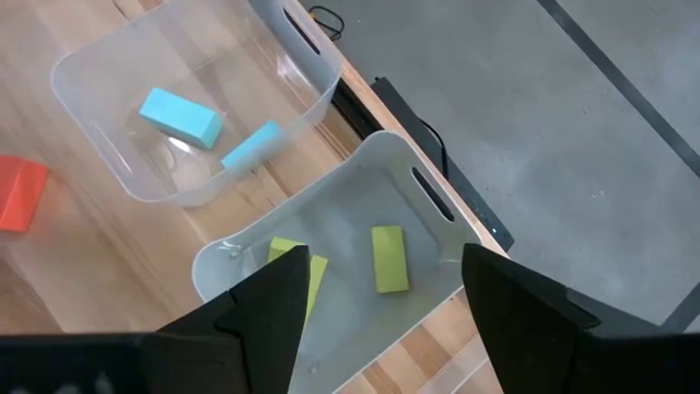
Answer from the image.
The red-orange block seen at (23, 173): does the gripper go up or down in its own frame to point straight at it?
down

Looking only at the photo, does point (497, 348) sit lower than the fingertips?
yes

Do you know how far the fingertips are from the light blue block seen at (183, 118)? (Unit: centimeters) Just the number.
28.5

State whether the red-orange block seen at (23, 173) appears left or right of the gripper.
left

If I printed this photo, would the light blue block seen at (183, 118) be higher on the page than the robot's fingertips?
yes

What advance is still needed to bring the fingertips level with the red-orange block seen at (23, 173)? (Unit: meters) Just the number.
0.195

